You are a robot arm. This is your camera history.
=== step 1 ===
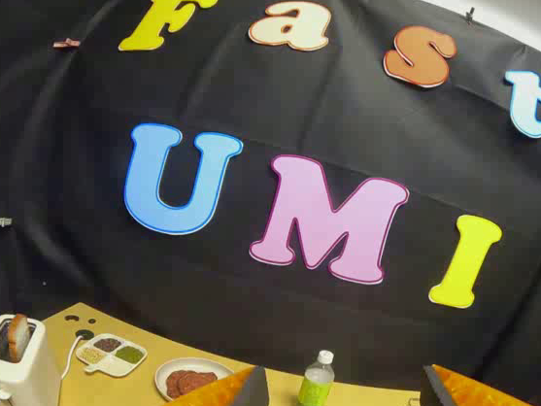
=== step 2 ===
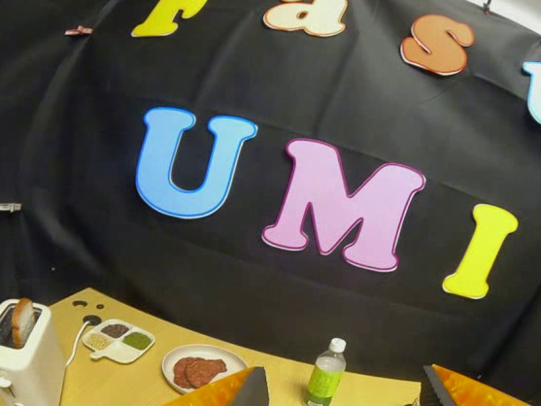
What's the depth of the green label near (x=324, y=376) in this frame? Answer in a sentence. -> Along the camera's viewing axis, the green label near (x=324, y=376) is 0.525 m out.
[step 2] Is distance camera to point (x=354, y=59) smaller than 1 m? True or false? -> True
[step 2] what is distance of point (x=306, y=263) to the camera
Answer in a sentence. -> The z-distance from the camera to point (x=306, y=263) is 0.797 m.
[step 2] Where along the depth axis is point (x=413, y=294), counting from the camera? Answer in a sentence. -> From the look of it, point (x=413, y=294) is 0.744 m from the camera.
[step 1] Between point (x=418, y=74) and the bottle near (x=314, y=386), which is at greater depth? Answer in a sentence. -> Of point (x=418, y=74) and the bottle near (x=314, y=386), the one sitting further away is point (x=418, y=74).
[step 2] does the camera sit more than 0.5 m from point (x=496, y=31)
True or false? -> True
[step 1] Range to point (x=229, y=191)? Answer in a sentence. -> Looking through the camera, point (x=229, y=191) is about 0.833 m away.
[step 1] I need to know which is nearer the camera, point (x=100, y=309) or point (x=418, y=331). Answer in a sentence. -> Of point (x=100, y=309) and point (x=418, y=331), the lower depth value goes to point (x=418, y=331).
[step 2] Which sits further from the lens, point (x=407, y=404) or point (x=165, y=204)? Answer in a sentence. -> Of the pair point (x=165, y=204) and point (x=407, y=404), the one farther out is point (x=165, y=204).
